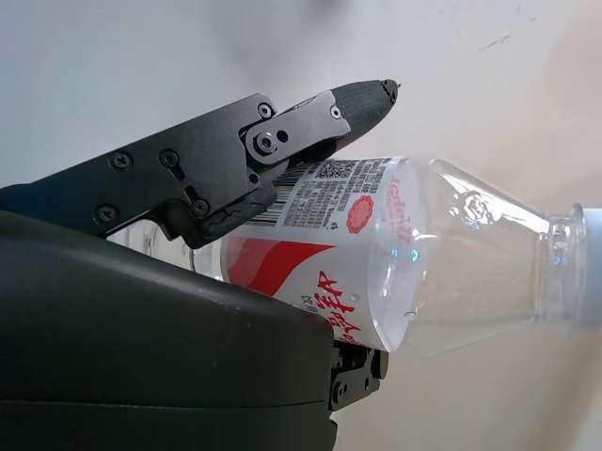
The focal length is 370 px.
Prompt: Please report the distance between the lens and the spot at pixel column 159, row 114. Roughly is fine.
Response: 0.19 m.

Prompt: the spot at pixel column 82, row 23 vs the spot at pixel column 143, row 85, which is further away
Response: The spot at pixel column 143, row 85.

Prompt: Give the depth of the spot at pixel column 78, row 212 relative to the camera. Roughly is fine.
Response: 0.07 m.

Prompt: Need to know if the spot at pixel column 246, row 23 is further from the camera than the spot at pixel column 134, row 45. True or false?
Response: True.

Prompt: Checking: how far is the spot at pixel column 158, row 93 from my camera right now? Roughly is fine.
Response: 0.18 m.

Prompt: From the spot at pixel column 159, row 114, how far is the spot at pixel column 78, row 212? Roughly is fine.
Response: 0.14 m.

